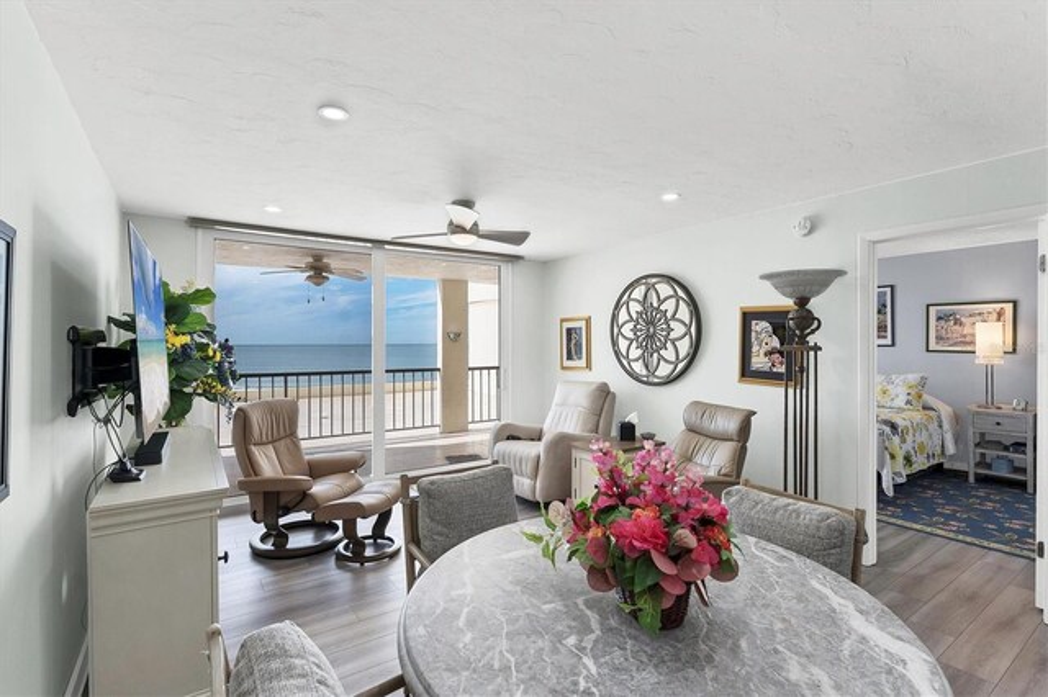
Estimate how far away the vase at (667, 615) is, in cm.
118.5
